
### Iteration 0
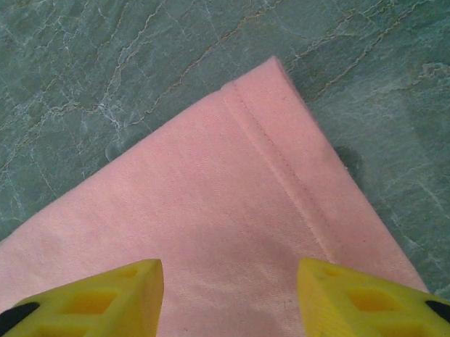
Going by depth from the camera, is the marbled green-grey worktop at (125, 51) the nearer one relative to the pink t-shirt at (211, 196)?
no

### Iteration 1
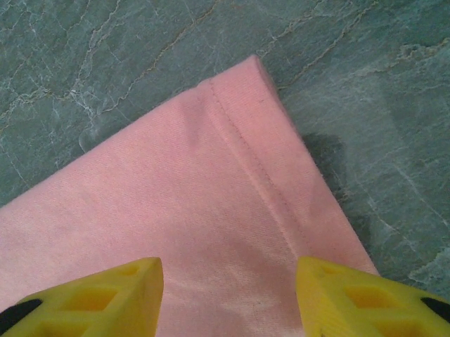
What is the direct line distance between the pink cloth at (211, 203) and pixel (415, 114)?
The distance is about 8.1 cm.
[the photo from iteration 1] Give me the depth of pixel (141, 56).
Depth: 12.5 cm.

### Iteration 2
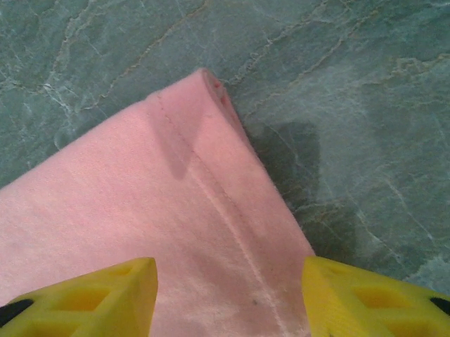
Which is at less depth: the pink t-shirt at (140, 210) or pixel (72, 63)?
The pink t-shirt at (140, 210), I think.

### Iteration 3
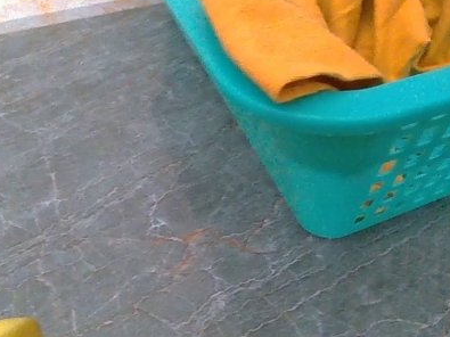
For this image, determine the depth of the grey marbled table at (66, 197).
The grey marbled table at (66, 197) sits about 24.1 cm away.
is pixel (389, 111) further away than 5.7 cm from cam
yes
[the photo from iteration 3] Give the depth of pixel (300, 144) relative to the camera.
It's roughly 13.6 cm from the lens.
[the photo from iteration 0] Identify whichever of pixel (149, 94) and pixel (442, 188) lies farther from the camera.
Pixel (149, 94), by depth.
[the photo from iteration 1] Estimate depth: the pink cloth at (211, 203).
10.7 cm.
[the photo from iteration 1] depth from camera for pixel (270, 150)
Roughly 9.3 cm.
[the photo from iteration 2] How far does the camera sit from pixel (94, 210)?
The depth is 10.1 cm.
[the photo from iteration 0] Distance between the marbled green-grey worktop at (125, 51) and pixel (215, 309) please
About 12.9 cm apart.
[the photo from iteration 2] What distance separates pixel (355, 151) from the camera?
10.0 cm or so.
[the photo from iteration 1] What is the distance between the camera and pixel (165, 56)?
Roughly 12.1 cm from the viewpoint.
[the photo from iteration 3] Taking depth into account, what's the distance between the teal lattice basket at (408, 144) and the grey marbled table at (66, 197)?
It's about 17.6 cm.
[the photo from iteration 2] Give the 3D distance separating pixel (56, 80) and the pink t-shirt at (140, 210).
Roughly 7.5 cm.
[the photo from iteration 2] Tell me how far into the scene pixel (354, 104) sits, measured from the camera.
About 9.9 cm.
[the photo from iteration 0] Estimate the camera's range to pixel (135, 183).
The depth is 12.6 cm.
